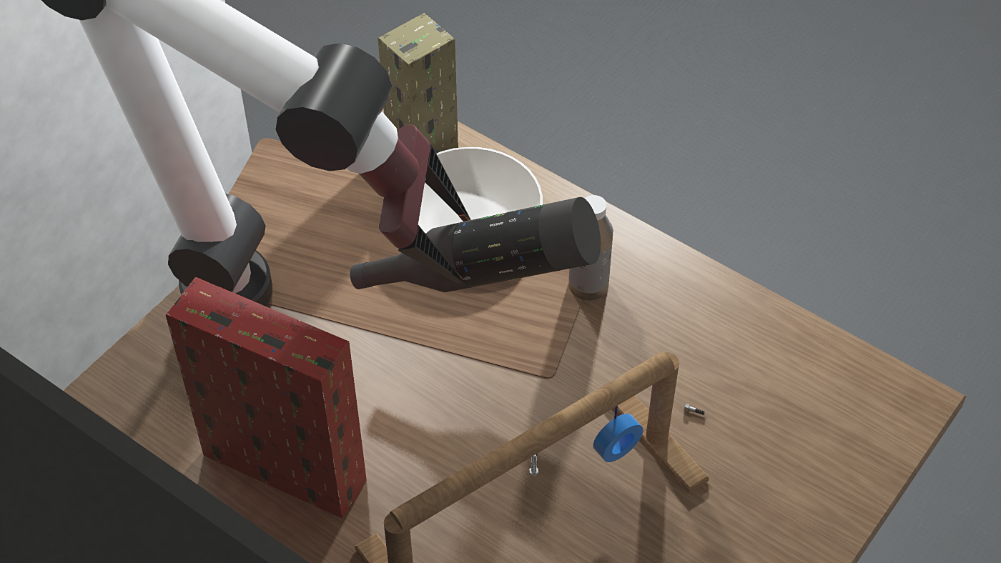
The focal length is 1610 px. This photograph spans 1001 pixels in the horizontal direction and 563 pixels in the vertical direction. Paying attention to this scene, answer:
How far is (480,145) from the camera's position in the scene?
223.2cm

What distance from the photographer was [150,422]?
6.391 feet

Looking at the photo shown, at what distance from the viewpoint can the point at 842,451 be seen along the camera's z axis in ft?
6.305

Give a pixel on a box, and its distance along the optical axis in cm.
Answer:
(422, 80), 207.0 cm

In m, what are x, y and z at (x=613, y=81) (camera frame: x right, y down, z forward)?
(0.245, -0.433, 3.474)

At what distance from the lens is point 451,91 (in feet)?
6.976

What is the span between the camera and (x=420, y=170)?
5.728 ft

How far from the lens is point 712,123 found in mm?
3395

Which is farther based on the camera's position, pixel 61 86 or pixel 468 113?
pixel 468 113

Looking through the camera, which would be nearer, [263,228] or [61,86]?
[263,228]

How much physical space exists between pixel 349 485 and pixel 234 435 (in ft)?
0.473

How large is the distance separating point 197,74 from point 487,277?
2.874ft

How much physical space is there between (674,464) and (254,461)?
491 mm

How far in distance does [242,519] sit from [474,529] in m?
0.544

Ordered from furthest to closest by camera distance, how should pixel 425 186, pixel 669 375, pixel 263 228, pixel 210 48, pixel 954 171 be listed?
1. pixel 954 171
2. pixel 425 186
3. pixel 263 228
4. pixel 669 375
5. pixel 210 48

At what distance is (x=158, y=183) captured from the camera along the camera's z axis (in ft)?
6.188

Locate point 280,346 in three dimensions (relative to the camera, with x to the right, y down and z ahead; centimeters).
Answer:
(-22.9, 6.8, 167.4)

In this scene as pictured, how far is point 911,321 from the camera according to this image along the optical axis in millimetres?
3072
